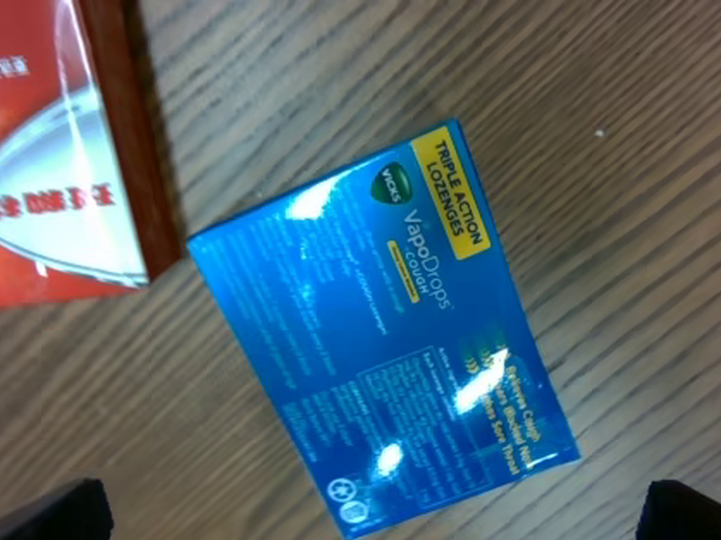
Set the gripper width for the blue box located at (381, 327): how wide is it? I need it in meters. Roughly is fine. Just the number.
0.08
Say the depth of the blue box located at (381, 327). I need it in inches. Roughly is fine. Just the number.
6
